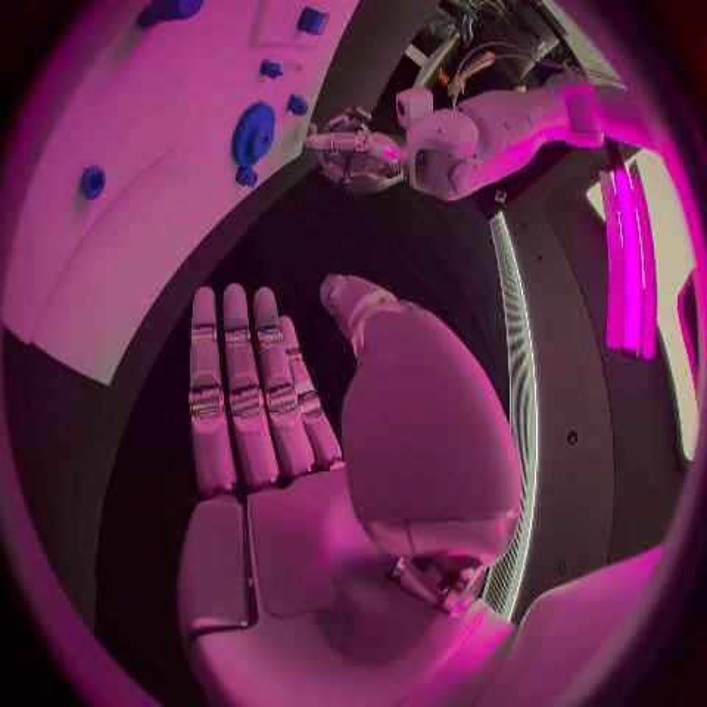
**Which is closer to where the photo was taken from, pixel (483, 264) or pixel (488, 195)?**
That would be pixel (483, 264).

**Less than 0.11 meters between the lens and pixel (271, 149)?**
Nope.

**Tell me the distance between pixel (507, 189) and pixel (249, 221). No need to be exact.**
That's roughly 2.9 meters.

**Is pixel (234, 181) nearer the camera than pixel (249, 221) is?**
Yep.

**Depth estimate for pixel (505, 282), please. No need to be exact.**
1.5 meters, roughly.

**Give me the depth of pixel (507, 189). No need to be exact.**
About 1.6 meters.

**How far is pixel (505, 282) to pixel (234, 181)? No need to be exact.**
2.1 meters

